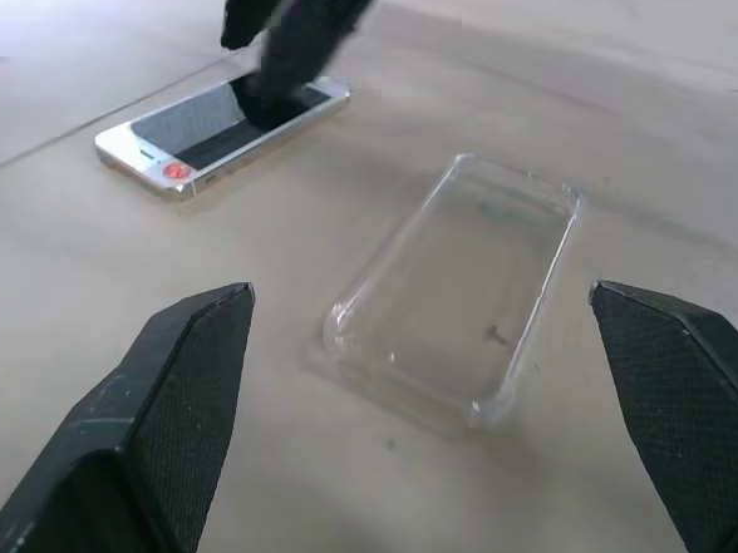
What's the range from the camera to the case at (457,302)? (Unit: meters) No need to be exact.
0.16m.
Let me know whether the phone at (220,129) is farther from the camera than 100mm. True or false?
True.
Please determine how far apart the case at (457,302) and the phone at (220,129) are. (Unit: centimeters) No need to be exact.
14cm.
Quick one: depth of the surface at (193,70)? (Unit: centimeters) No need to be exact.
27cm.
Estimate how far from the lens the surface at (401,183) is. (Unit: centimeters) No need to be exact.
21cm.
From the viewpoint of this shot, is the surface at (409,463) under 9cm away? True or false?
False.
